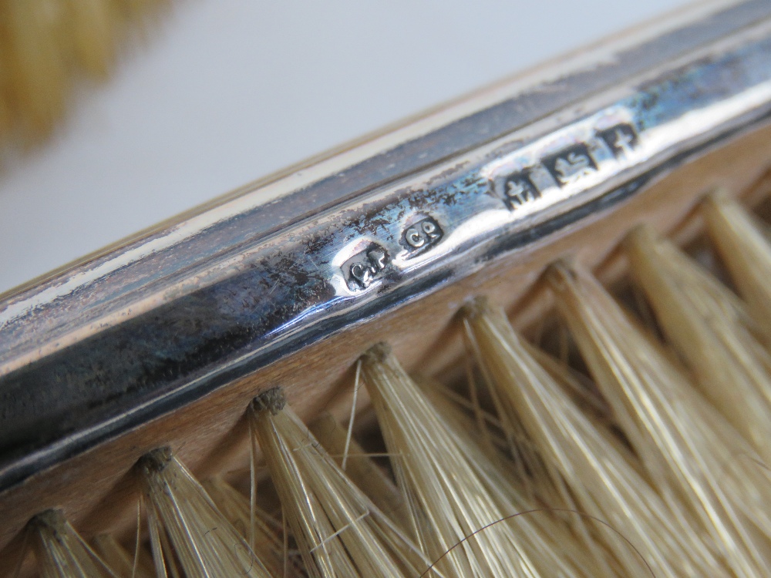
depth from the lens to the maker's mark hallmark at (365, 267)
46 millimeters
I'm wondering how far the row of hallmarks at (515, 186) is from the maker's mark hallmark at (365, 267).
9 millimeters
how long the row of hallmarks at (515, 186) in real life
16 millimeters
